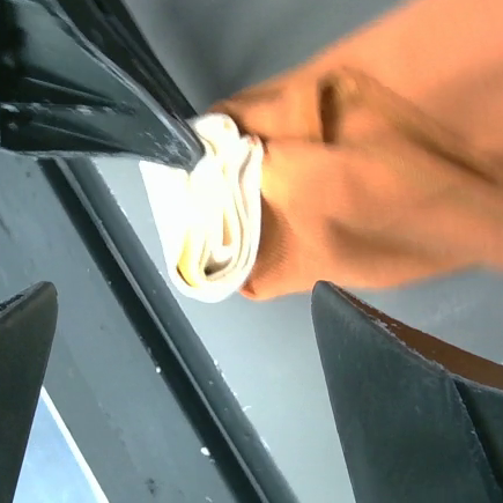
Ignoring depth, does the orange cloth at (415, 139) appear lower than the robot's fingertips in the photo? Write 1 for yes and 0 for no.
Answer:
0
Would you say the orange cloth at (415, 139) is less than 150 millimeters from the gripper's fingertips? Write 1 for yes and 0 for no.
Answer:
1
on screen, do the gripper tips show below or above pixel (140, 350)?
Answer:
above
